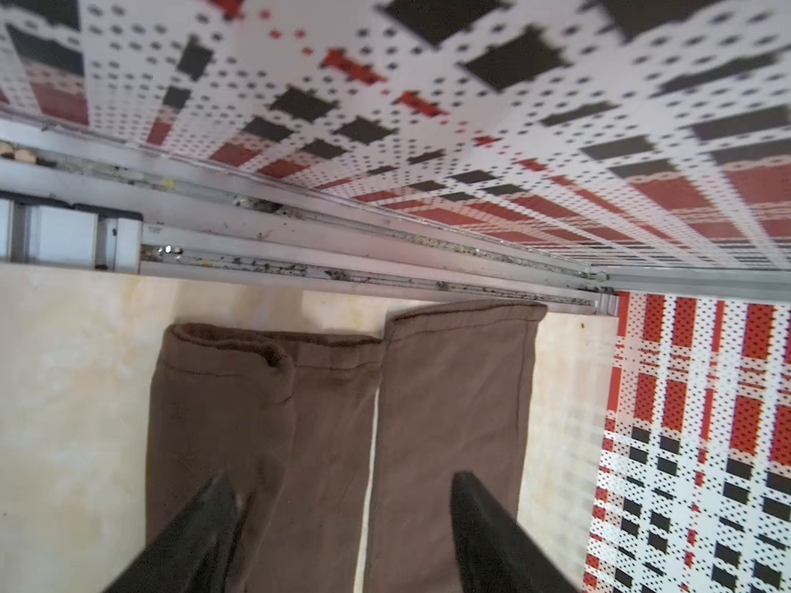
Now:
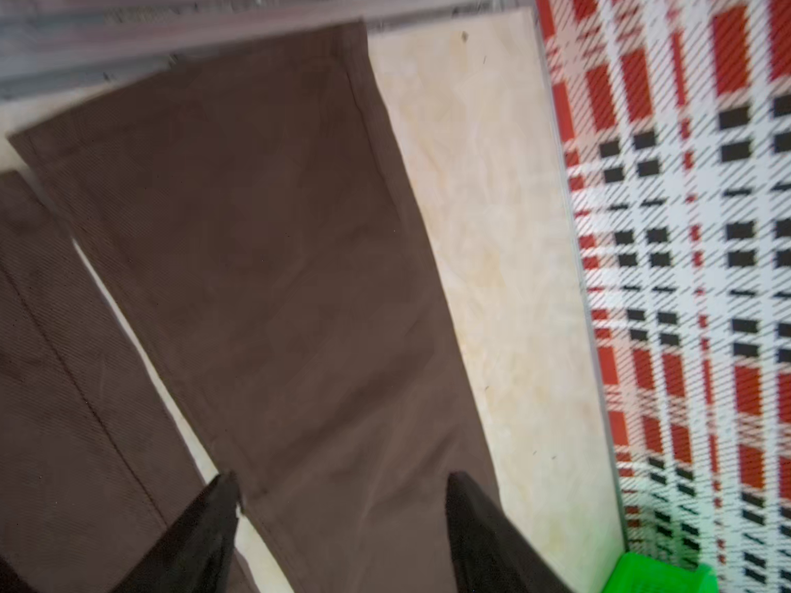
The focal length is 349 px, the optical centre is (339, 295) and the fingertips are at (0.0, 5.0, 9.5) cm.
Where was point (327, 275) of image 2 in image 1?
[470, 460]
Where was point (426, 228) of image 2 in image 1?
[526, 448]
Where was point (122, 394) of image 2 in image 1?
[352, 498]
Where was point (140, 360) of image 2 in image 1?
[368, 478]
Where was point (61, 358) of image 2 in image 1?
[343, 460]
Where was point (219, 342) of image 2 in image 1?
[405, 483]
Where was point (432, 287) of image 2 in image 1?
[515, 492]
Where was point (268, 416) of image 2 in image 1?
[403, 553]
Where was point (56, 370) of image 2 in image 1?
[339, 466]
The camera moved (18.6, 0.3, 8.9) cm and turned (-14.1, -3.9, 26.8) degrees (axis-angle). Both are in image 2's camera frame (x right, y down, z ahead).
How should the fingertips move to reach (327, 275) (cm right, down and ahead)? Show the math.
Match in image 1: (470, 460)
Lens distortion: small
Without the rotation = (470, 460) rotated by (14.1, 3.9, -26.8) degrees = (529, 293)
Disparity in x = 529 − 327 = 202 px
Pixels from centre = 529 − 339 = 190 px
Depth = (focal length × move right − pixels from centre × move ahead) / disparity = (349 × 18.6 − 190 × 8.9) / 202 = (6491.4 − 1691) / 202 = 4800.4 / 202 = 23.8 cm
Right of the camera = (x − centre x) × depth / focal length = (327 − 339) × 23.8 / 349 = -0.8 cm
Down from the camera = (y − centre y) × depth / focal length = (275 − 295) × 23.8 / 349 = -1.4 cm
From the fingertips = (right, down, depth) − fingertips = (-0.8, -1.4, 23.8) − (0.0, 5.0, 9.5) = (-0.8, -6.4, 14.3) cm
Between the fingers? no
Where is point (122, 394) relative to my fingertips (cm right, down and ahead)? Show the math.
Match in image 1: (352, 498)
Lens distortion: small
Without the rotation = (352, 498) rotated by (14.1, 3.9, -26.8) degrees = (437, 370)
Disparity in x = 437 − 122 = 315 px
Pixels from centre = 437 − 339 = 98 px
Depth = (focal length × move right − pixels from centre × move ahead) / disparity = (349 × 18.6 − 98 × 8.9) / 315 = (6491.4 − 872.2) / 315 = 5619.2 / 315 = 17.8 cm
Right of the camera ≈ -11.2 cm
Down from the camera ≈ 4.7 cm
From the fingertips = (right, down, depth) − fingertips = (-11.2, 4.7, 17.8) − (0.0, 5.0, 9.5) = (-11.2, -0.3, 8.3) cm
Between the fingers? no
